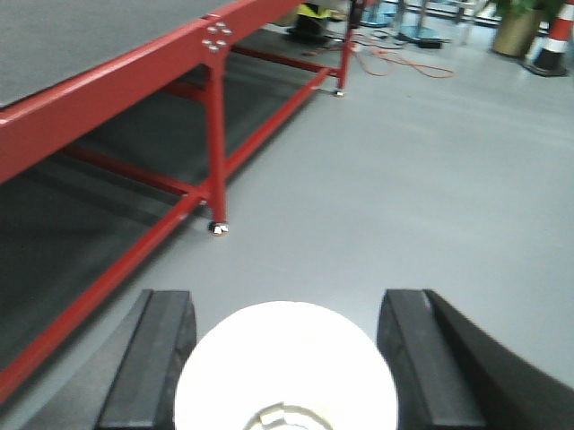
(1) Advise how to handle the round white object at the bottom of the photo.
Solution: Grip it gently by its sides.
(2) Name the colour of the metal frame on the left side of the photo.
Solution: The metal frame is red.
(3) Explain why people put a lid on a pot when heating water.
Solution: A lid traps heat and steam, so the water boils sooner.
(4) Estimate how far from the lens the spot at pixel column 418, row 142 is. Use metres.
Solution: 2.3
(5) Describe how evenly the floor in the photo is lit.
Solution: The floor is lit fairly evenly, with soft light and no harsh shadows.
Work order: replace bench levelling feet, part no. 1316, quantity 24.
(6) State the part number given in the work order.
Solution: 1316
